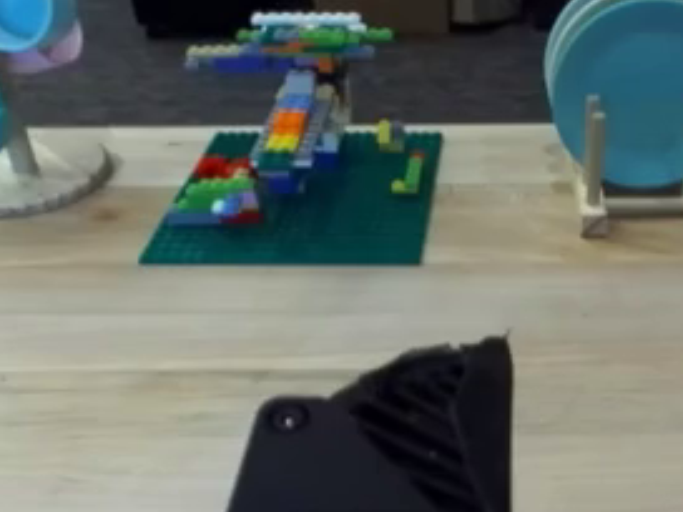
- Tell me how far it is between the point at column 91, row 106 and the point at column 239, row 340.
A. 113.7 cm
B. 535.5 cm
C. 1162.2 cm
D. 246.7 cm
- D. 246.7 cm
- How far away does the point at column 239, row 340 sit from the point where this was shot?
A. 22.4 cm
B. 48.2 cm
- B. 48.2 cm
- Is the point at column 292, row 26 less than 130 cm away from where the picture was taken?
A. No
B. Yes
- B. Yes
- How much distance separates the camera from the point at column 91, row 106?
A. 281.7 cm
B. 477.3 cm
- A. 281.7 cm
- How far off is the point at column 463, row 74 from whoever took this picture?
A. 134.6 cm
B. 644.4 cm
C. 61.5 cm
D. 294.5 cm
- D. 294.5 cm
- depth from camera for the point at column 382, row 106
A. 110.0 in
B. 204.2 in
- A. 110.0 in
